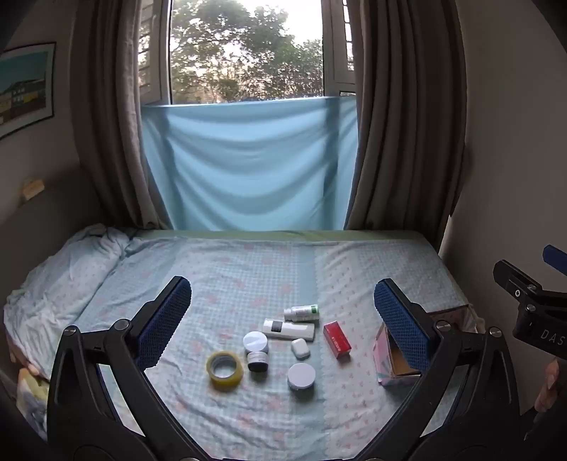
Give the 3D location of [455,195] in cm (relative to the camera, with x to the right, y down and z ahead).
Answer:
(82.3, -11.1, 79.7)

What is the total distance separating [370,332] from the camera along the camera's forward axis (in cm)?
54.3

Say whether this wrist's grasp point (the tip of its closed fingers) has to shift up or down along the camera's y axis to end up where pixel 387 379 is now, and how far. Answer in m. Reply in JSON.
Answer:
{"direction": "down", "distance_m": 0.351}

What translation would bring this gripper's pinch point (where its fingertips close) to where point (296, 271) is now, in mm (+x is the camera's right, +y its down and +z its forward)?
(50, 157, 664)

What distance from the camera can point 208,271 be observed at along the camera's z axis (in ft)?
2.622

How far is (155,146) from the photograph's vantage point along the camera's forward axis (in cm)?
105.5

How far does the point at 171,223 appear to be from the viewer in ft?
3.979

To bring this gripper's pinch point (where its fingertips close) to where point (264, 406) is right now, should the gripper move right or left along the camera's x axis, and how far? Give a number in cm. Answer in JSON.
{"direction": "left", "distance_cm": 4.4}

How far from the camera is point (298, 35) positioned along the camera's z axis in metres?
0.838

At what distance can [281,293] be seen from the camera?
27.81 inches

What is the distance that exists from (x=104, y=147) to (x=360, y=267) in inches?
55.28

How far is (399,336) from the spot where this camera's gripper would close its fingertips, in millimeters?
77

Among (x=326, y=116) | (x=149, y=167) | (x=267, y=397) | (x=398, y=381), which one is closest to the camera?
(x=398, y=381)

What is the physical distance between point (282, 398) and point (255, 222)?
92.4 centimetres

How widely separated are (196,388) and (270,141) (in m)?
1.039

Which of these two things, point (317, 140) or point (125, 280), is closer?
point (125, 280)

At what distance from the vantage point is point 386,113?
2.460ft

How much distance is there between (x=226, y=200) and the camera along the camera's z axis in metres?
1.161

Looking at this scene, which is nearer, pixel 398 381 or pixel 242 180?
pixel 398 381

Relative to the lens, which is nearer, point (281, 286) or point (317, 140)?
point (281, 286)

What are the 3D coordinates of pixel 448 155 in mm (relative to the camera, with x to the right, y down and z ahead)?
(738, -285, 741)

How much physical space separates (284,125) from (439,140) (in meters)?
0.739

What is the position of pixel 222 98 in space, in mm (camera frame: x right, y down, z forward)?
(-327, -652, 1021)

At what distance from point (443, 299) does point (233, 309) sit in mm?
725

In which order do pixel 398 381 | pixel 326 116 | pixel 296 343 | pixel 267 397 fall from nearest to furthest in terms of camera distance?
pixel 398 381 → pixel 267 397 → pixel 296 343 → pixel 326 116

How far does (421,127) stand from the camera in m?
0.736

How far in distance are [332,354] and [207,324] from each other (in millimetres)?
381
